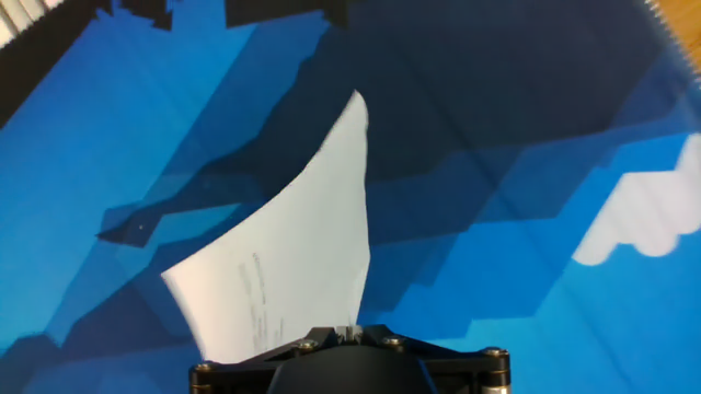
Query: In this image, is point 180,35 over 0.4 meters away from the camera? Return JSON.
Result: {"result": true}
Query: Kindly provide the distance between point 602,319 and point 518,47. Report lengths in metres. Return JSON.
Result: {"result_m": 0.299}
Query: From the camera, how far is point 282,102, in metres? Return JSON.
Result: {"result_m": 0.534}
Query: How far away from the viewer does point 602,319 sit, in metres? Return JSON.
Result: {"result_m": 0.526}
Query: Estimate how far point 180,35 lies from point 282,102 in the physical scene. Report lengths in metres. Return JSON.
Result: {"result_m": 0.132}
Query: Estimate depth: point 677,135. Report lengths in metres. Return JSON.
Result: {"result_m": 0.507}
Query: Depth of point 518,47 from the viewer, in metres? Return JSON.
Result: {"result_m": 0.512}
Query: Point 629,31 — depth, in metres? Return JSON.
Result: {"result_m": 0.502}
